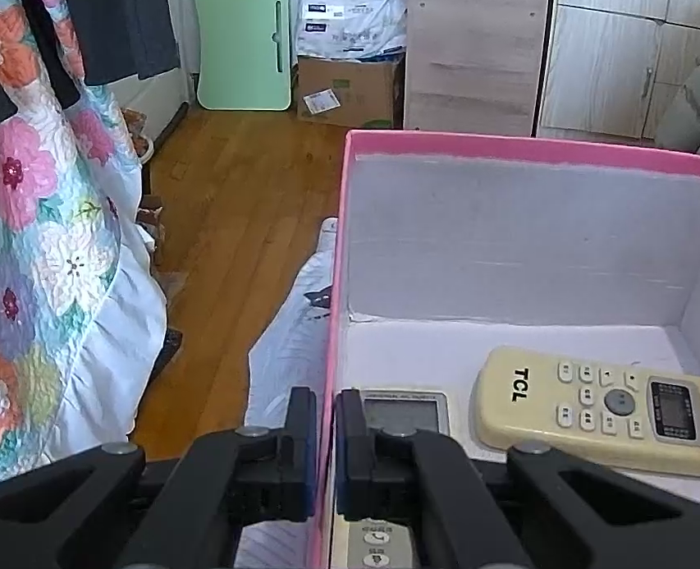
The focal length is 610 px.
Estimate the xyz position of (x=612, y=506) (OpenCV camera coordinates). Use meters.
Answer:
(0.037, 0.031, 0.076)

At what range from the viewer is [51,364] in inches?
36.00

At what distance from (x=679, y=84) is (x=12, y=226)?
1.98 meters

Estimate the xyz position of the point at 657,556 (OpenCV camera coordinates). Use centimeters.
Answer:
(3.7, 3.2, 6.1)

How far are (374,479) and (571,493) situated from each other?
32 millimetres

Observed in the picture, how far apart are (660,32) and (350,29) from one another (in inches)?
41.50

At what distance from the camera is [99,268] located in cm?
98.4

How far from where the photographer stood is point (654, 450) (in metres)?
0.25

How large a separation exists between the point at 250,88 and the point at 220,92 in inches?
5.30

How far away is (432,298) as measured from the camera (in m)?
0.32

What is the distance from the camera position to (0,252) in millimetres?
814

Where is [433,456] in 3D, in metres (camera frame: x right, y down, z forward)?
(0.013, 0.027, 0.092)

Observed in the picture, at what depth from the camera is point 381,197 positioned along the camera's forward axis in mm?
285

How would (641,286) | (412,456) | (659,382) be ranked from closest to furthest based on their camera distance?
1. (412,456)
2. (659,382)
3. (641,286)

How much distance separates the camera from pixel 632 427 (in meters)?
0.26

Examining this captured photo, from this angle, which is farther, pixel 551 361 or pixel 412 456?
pixel 551 361

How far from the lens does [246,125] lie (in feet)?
7.33

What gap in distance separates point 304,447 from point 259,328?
1303 millimetres

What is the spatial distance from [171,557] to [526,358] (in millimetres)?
254

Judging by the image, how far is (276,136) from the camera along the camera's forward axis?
2.17 metres

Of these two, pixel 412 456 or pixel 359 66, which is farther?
pixel 359 66

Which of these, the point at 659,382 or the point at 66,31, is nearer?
the point at 659,382

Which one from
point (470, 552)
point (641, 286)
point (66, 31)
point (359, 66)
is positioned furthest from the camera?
point (359, 66)
